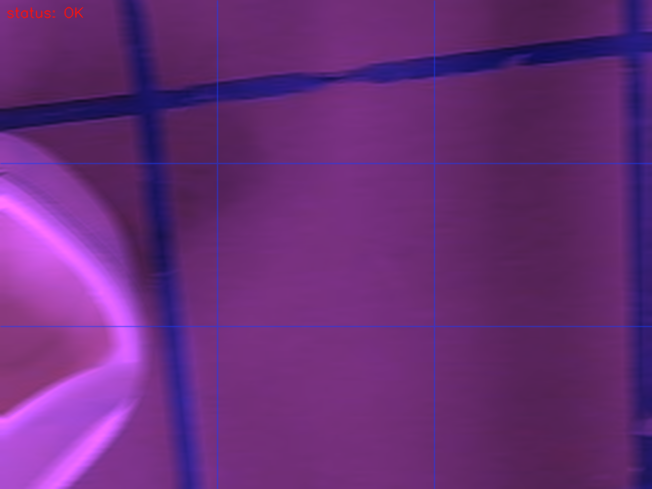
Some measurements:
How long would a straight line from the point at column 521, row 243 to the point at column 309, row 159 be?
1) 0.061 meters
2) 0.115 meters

2

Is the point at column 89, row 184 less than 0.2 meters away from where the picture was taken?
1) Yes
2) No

2

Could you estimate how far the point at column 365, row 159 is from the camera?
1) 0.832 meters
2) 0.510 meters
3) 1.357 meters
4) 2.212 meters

2

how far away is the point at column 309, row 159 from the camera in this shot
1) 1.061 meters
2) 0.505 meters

2

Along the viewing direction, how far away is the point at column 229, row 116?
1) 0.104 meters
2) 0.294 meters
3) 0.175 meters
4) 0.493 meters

4

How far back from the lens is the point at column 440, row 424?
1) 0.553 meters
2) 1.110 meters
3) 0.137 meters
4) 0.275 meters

1

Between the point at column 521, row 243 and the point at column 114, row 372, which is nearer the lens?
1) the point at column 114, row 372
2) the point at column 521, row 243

1

